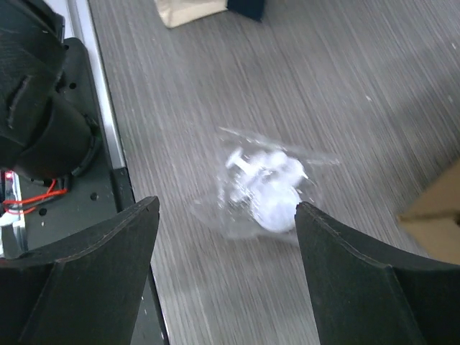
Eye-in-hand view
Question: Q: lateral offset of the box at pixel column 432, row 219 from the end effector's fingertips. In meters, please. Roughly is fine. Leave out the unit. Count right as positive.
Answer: +0.13

